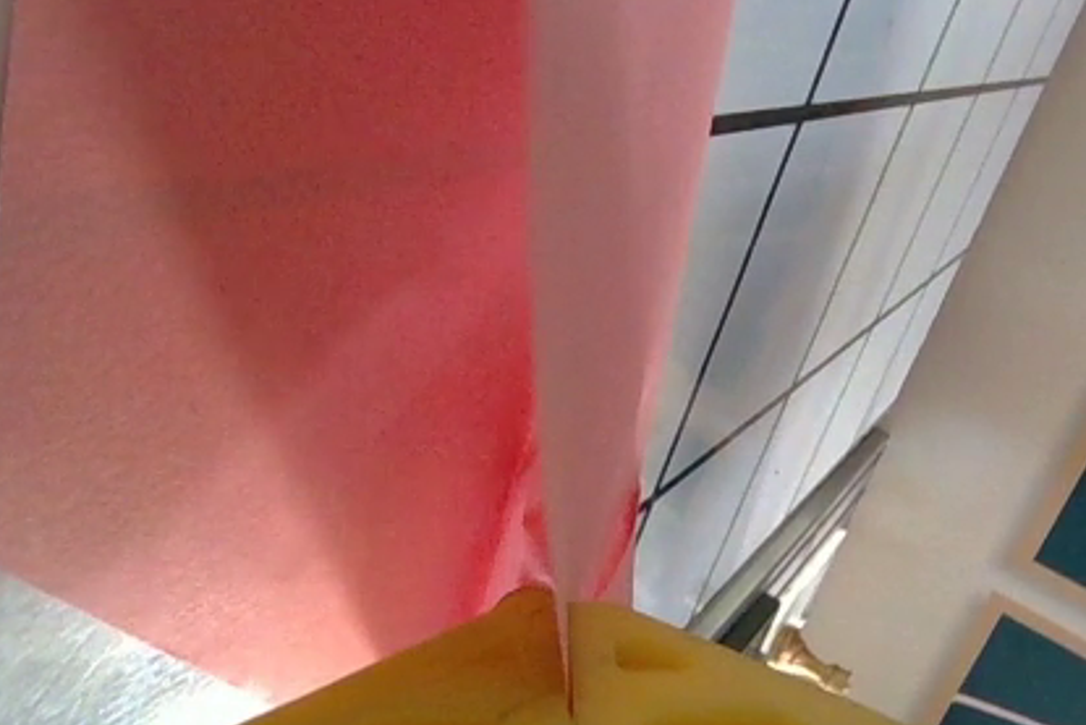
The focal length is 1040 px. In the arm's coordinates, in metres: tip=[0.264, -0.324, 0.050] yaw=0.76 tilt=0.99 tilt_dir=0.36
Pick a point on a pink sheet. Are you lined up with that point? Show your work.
Pink sheet: pixel (260, 443)
Where the gripper would land if it went straight down: (262, 450)
Error right in the image ~ 0.000 m
Error up in the image ~ 0.001 m
Image right, in the arm's axes = (cos(yaw), sin(yaw)) = (cos(0.76), sin(0.76)) = (0.725, 0.689)
Image up, in the arm's axes = (-sin(yaw), cos(yaw)) = (-0.689, 0.725)
Move = error right * image right + error up * image up = 0.000 * (0.725, 0.689) + 0.001 * (-0.689, 0.725) = (-0.001, 0.001) m
Target = tip + move = (0.264, -0.324) + (-0.001, 0.001) = (0.263, -0.323) m
Distance to move = sqrt((-0.001)**2 + 0.001**2) = 0.001 m
Lined up (within 0.02 m)? 0.001 < 0.02, so yes
